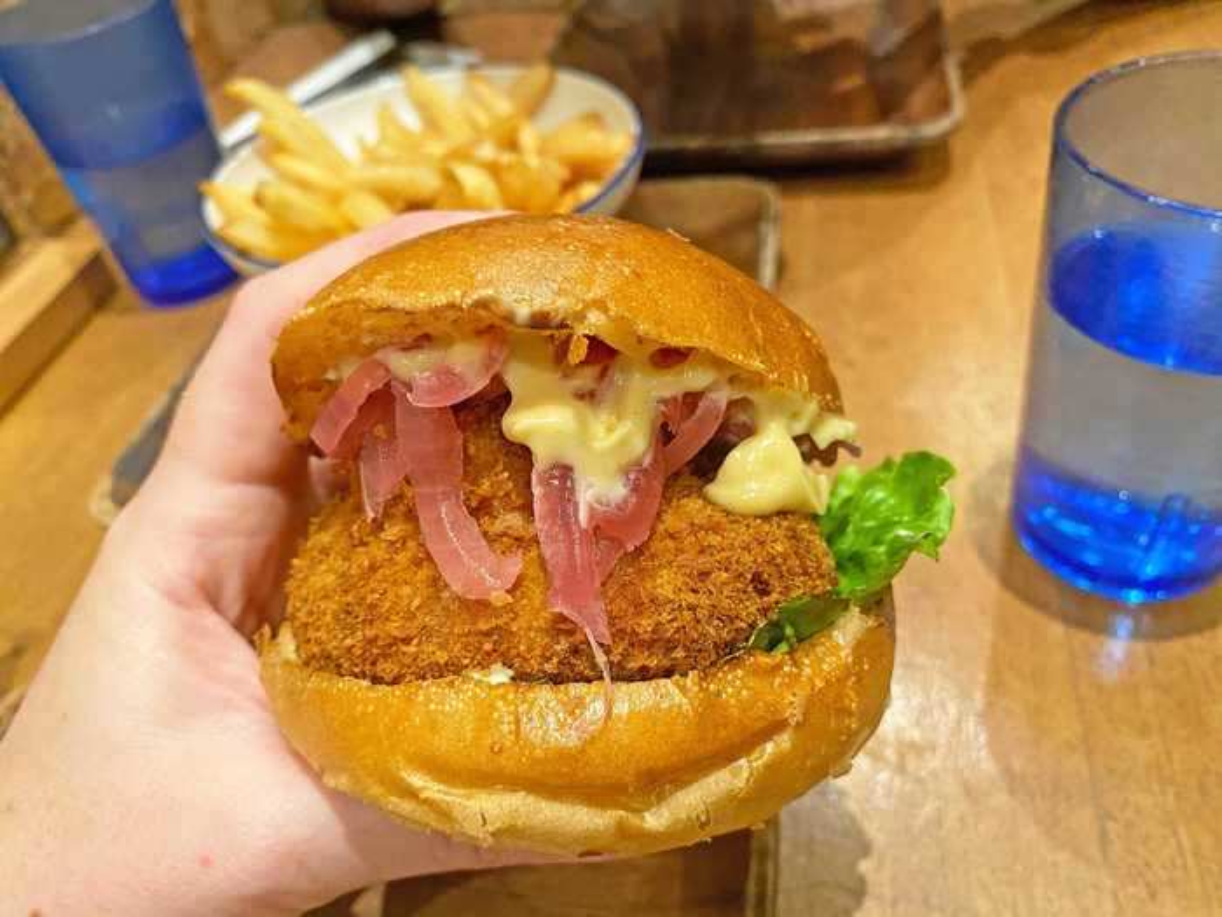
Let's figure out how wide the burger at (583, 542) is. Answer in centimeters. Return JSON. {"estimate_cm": 11.5}
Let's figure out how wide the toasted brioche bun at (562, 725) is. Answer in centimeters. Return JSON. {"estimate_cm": 10.7}
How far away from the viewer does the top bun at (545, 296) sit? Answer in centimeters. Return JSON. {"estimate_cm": 28.0}
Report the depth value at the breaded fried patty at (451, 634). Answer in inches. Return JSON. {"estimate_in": 11.3}
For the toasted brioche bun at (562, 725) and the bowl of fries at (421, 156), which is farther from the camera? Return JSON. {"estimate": "bowl of fries"}
